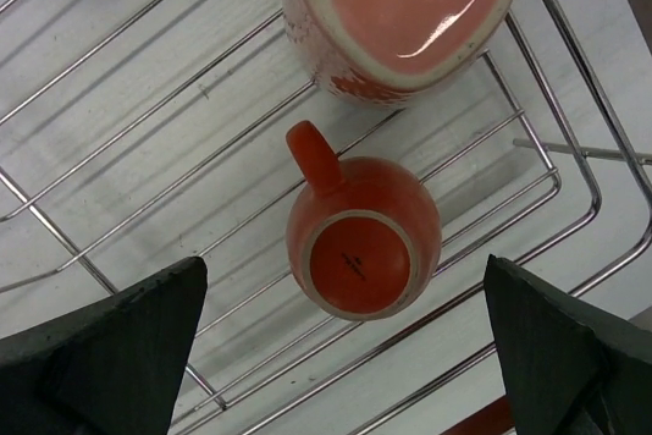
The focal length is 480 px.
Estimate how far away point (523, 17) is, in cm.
21.3
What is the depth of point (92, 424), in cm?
8.9
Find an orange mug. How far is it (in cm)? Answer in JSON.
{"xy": [363, 233], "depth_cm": 15.4}
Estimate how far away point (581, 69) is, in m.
0.144
